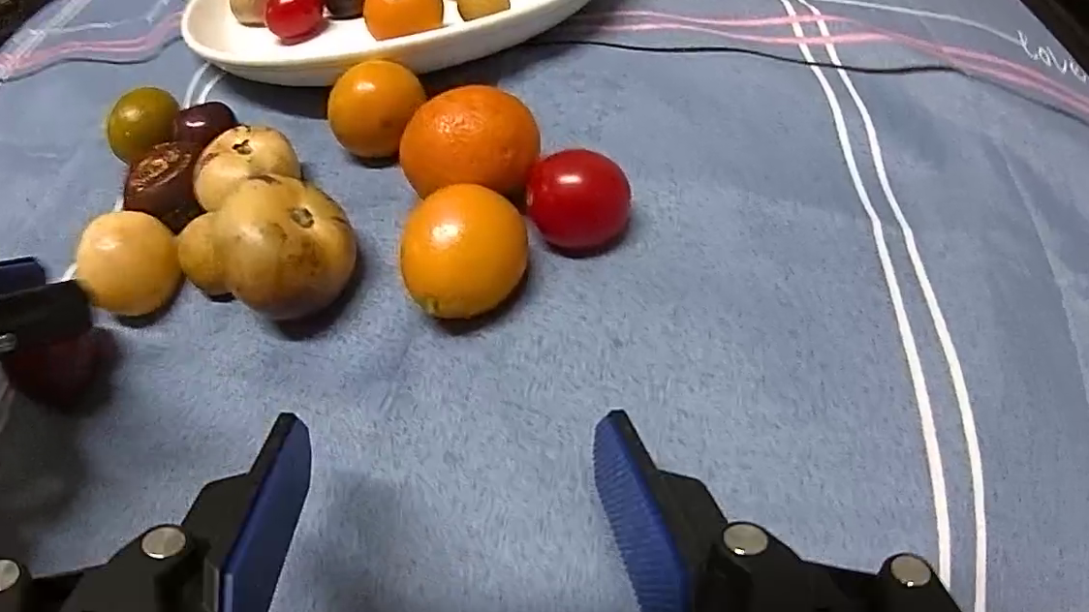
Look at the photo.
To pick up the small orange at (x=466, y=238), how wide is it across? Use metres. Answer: about 0.034 metres
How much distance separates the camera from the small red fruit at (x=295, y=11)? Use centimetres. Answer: about 28.5 centimetres
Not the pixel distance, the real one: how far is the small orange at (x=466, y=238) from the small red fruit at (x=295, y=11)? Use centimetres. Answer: about 20.4 centimetres
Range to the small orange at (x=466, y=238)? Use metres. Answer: about 0.154 metres
